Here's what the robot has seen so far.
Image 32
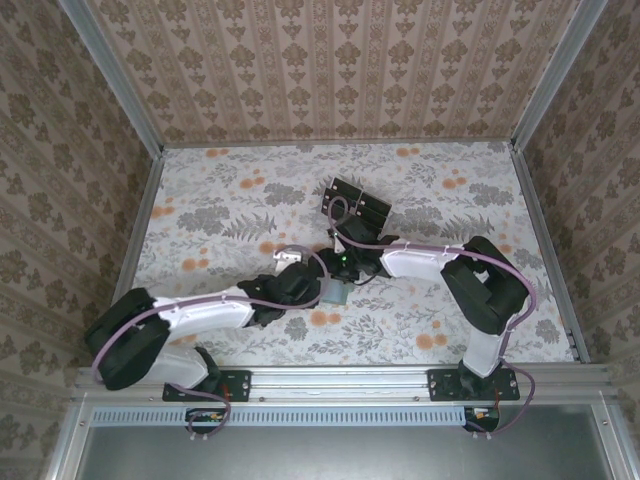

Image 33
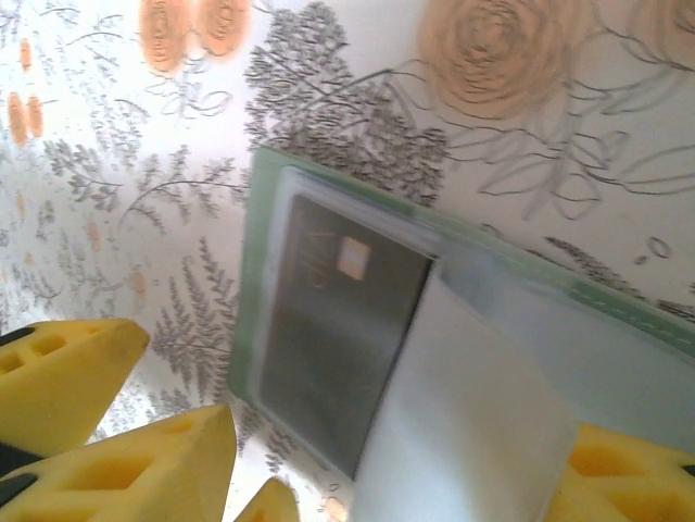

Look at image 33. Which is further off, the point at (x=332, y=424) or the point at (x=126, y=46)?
the point at (x=126, y=46)
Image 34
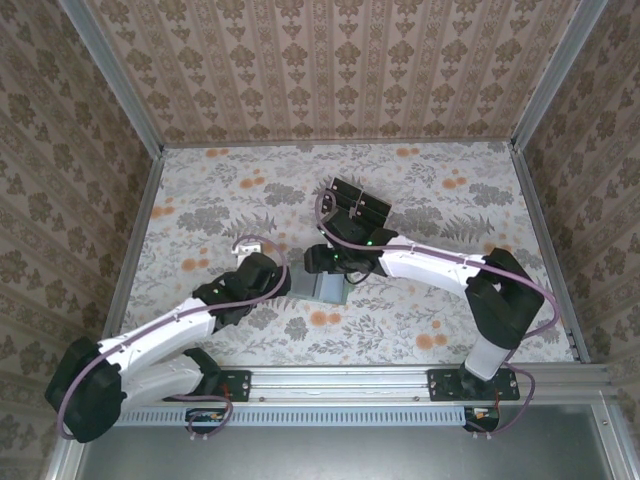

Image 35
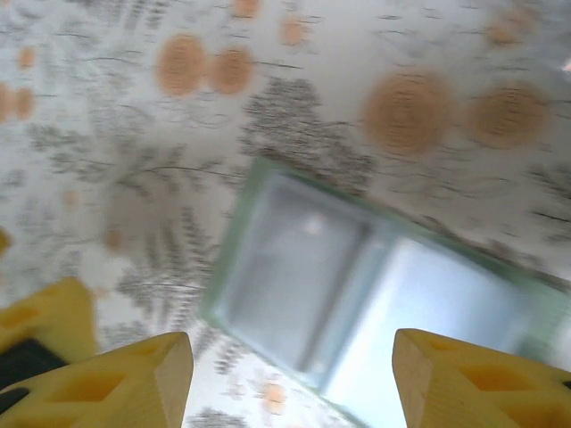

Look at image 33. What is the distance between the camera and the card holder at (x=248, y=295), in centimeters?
approx. 16.0 centimetres
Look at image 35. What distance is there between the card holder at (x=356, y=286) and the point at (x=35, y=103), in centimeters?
approx. 30.6 centimetres
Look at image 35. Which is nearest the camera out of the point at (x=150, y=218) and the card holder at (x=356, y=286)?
the card holder at (x=356, y=286)
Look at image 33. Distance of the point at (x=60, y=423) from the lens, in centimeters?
approx. 15.2 centimetres
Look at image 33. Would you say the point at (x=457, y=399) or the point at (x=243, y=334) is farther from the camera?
the point at (x=243, y=334)
